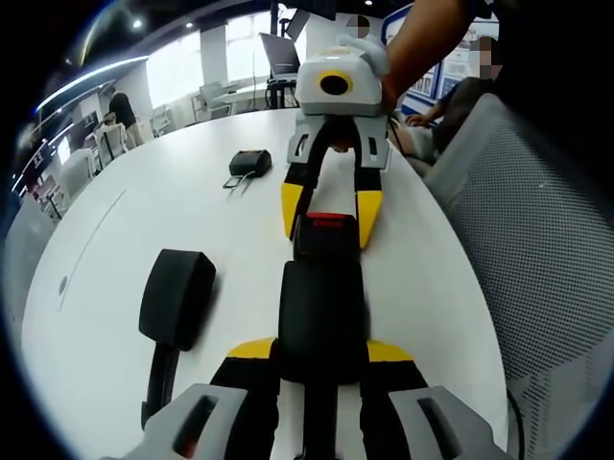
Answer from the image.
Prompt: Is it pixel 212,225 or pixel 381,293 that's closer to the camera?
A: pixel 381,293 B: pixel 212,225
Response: A

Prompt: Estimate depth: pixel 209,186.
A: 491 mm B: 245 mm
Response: B

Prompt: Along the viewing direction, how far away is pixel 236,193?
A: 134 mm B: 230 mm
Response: B

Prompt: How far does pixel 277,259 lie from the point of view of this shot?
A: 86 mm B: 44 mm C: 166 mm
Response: C

